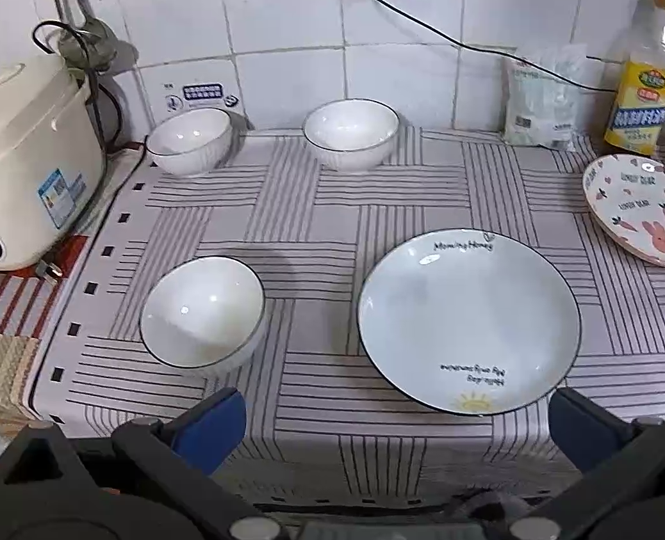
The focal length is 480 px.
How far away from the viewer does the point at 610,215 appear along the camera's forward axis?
0.500 metres

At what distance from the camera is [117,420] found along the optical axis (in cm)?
40.7

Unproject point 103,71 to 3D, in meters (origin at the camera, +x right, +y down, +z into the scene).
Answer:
(-0.351, -0.294, 0.616)

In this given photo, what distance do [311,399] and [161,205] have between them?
1.111ft

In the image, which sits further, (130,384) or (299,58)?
(299,58)

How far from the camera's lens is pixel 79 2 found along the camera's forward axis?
524 millimetres

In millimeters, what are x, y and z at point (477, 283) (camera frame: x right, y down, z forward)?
(140, 12, 450)

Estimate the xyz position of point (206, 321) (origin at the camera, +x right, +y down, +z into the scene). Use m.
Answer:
(-0.120, 0.048, 0.444)

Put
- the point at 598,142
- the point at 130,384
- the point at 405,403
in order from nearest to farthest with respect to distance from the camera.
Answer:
the point at 405,403 → the point at 130,384 → the point at 598,142

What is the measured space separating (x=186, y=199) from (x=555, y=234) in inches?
17.70

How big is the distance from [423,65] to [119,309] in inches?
18.77

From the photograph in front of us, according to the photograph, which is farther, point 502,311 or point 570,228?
point 570,228

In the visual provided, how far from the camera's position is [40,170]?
19.17 inches

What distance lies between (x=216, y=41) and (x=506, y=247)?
45.4cm

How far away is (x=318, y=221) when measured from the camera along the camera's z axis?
1.774 feet

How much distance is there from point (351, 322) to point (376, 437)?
0.384 feet

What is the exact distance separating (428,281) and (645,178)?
35.2 centimetres

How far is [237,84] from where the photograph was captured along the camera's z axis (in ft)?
2.061

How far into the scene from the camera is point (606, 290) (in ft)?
1.435

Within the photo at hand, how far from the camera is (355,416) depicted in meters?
0.387

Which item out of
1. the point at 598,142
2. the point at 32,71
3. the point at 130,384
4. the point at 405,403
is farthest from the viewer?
the point at 598,142

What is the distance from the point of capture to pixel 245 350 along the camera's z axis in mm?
389
